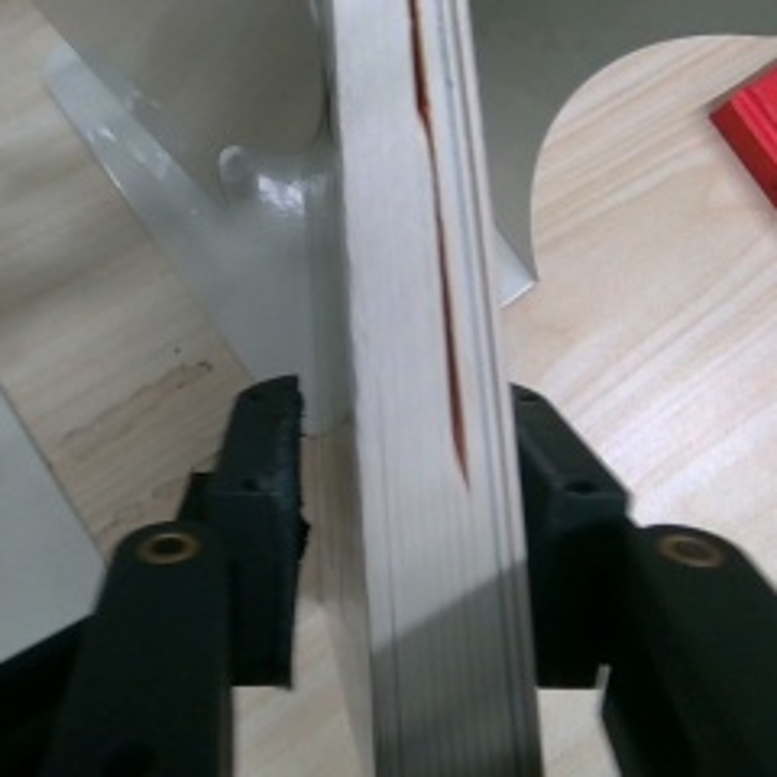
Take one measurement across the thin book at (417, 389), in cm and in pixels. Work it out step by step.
True size ≈ 1.7 cm
Endpoints: (355, 393), (507, 384)
Apparent size = √((507 - 355)² + (393 - 384)²) = 152 px
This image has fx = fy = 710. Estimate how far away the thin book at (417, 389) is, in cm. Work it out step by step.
Distance from the camera = focal length · true size / apparent size = 710 · 1.7 / 152 = 7.9 cm
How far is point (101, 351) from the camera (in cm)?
19.4
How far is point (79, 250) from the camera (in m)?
0.197
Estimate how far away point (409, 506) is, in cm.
7.2
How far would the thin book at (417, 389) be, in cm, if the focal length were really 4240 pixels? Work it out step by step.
Distance from the camera = focal length · true size / apparent size = 4240 · 1.7 / 152 = 47.4 cm
